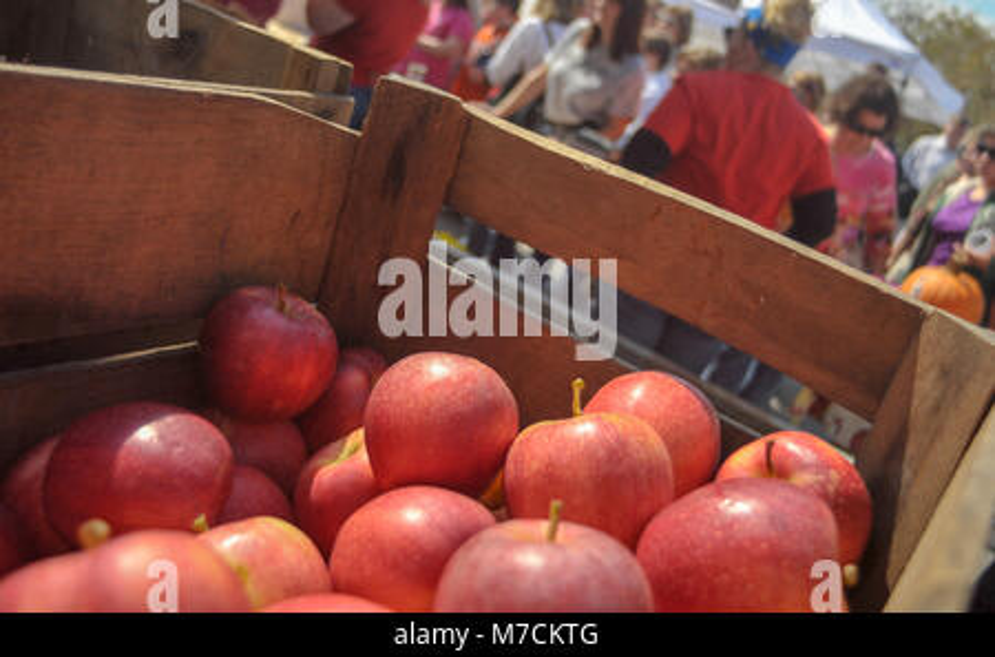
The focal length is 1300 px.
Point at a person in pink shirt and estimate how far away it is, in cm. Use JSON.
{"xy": [863, 173], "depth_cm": 463.4}
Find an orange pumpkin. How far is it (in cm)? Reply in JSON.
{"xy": [947, 290], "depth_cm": 429.0}
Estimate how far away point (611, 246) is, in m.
2.485
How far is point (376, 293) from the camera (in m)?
2.633
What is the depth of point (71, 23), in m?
2.991
